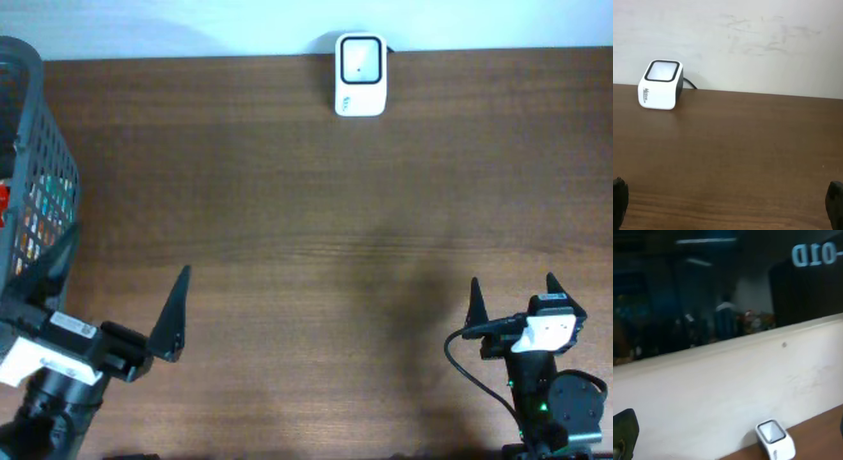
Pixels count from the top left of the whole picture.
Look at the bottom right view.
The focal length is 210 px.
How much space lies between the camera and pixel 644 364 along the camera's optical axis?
62.2 centimetres

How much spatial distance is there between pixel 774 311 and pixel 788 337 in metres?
0.111

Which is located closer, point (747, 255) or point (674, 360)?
point (674, 360)

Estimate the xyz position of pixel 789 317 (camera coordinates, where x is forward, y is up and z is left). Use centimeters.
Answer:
(77.8, 10.6, -23.6)

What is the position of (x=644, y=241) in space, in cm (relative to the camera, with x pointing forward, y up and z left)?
(60.6, 29.6, 23.9)

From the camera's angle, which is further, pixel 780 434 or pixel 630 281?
pixel 780 434

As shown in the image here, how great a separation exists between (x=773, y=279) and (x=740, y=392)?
42.6 centimetres

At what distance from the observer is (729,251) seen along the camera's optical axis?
2.253 feet

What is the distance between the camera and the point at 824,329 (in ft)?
2.698

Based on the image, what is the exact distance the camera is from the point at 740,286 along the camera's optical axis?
27.91 inches

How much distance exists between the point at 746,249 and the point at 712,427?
2.027 ft

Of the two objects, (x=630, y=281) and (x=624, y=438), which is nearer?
(x=624, y=438)

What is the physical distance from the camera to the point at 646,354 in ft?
2.070

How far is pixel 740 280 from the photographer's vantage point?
0.707 meters

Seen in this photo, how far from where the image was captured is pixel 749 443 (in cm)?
75.3

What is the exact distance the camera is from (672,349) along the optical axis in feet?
2.141

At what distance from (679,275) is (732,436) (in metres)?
0.569
